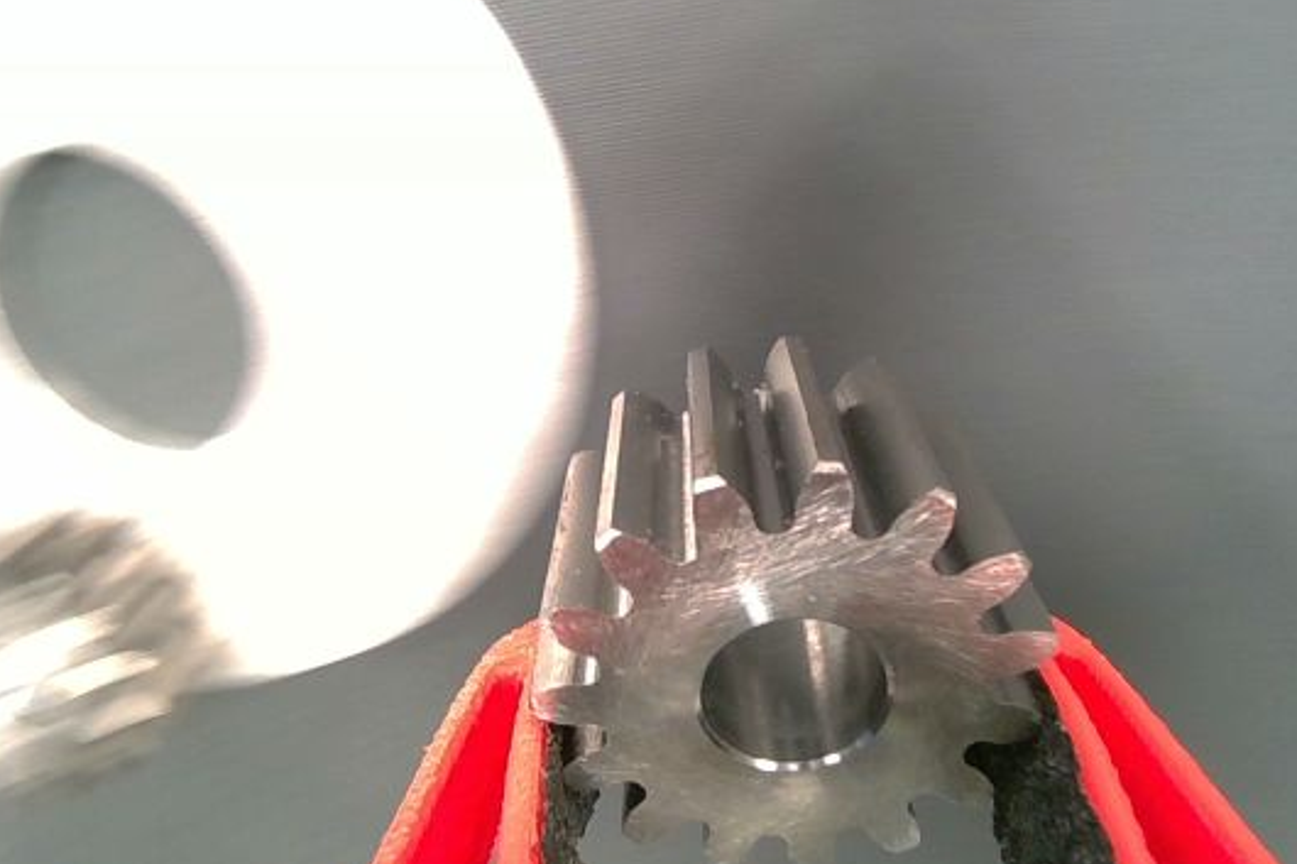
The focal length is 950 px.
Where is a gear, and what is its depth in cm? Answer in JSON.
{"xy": [791, 613], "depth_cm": 7.0}
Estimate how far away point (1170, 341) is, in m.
0.150
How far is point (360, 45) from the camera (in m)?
0.129
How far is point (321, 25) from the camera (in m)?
0.128
